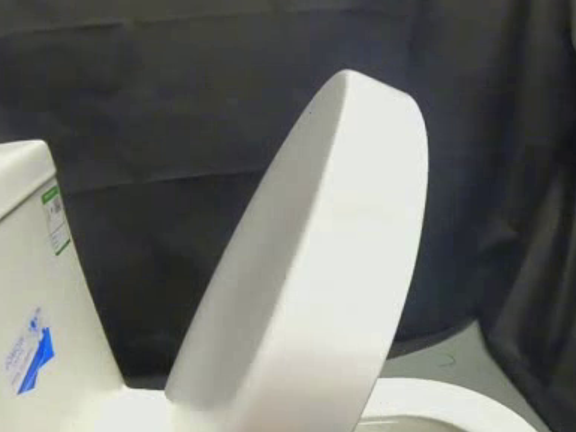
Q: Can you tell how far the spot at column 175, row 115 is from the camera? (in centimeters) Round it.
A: 105
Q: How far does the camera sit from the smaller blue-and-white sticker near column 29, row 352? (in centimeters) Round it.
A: 34
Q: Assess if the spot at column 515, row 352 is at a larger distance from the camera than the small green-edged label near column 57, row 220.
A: yes
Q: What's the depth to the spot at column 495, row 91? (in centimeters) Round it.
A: 116
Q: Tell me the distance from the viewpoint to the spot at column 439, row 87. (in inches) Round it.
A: 45
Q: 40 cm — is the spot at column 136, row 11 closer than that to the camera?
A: no
